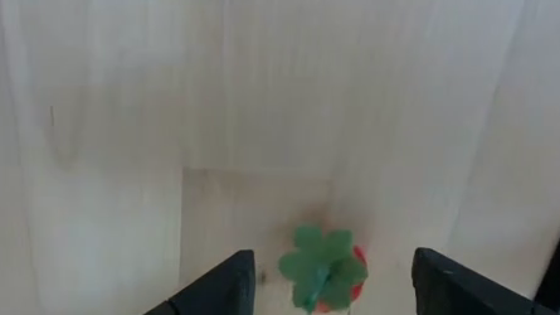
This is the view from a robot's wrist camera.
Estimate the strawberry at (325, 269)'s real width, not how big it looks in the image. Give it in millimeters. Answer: 29 millimeters
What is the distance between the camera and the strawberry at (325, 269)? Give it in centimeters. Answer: 12.9 centimeters
